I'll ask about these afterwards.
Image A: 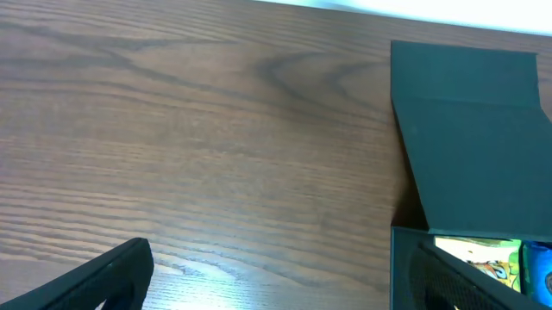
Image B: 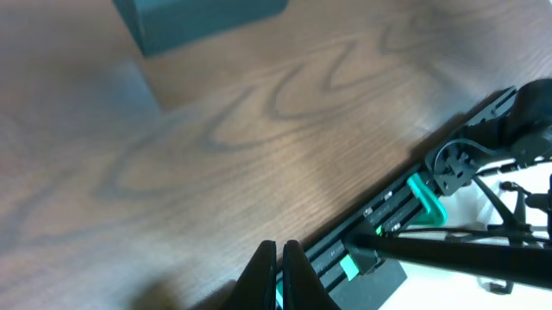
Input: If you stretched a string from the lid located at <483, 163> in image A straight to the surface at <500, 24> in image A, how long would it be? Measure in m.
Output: Straight line: 0.224 m.
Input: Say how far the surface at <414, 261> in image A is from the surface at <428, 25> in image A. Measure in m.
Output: Roughly 0.394 m in a straight line.
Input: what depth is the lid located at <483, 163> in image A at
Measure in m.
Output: Roughly 0.304 m.
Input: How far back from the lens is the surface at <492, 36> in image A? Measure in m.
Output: Looks like 0.384 m.
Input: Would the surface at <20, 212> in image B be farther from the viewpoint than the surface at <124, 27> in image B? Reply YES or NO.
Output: NO.
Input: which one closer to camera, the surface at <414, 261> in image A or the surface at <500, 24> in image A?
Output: The nearer one is the surface at <414, 261> in image A.
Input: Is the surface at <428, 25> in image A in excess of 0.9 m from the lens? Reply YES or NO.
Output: NO.
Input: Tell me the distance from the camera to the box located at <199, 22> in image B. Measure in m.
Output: Approximately 0.324 m.
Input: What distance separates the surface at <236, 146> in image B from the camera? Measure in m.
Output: The depth is 0.336 m.
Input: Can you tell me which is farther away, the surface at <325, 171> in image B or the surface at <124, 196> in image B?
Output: I'd go with the surface at <325, 171> in image B.
